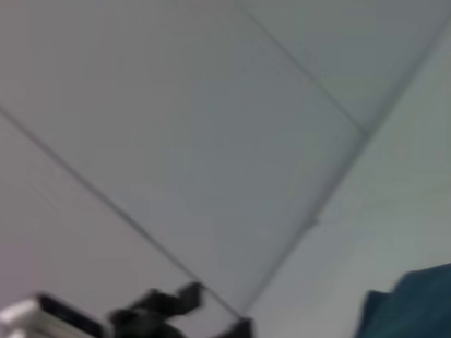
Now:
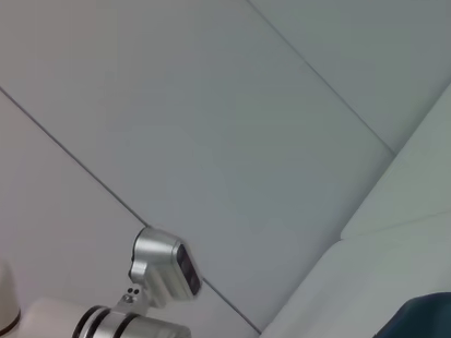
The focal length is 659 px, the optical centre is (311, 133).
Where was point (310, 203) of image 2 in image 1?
[286, 187]
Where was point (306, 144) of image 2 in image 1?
[280, 128]
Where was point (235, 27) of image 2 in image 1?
[203, 11]
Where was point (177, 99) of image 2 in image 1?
[146, 86]
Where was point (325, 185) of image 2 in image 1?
[301, 169]
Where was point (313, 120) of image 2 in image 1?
[286, 103]
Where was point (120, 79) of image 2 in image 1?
[86, 66]
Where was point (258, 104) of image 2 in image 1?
[229, 88]
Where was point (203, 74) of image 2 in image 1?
[172, 60]
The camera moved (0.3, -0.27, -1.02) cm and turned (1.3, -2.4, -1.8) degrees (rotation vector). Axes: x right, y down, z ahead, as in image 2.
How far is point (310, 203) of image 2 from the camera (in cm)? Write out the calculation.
Same point in image 1: (286, 187)
Lens distortion: small
Corrected for the turn = (286, 187) rotated by (-1.3, 2.4, 1.8) degrees = (312, 202)
Shift in x = 312 - 310 = 2 px, too small to triangulate
Depth ~ 109.2 cm
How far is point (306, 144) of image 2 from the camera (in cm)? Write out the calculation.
Same point in image 1: (280, 128)
Lens distortion: small
Corrected for the turn = (280, 128) rotated by (-1.3, 2.4, 1.8) degrees = (308, 142)
Shift in x = 308 - 306 = 2 px, too small to triangulate
Depth ~ 111.7 cm
